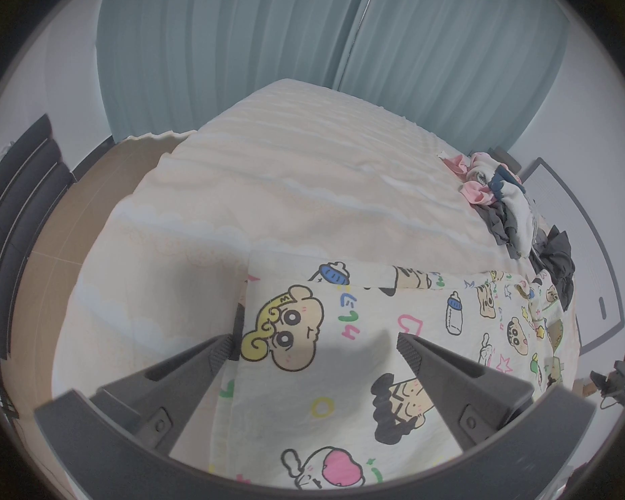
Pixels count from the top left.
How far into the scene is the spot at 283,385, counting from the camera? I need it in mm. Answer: 71 mm.
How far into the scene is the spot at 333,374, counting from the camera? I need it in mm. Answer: 79 mm.
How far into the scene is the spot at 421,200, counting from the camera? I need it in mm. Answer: 211 mm.
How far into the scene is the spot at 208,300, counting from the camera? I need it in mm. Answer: 89 mm.
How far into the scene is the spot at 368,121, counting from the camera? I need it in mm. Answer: 390 mm.
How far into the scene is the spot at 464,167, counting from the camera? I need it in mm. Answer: 357 mm.
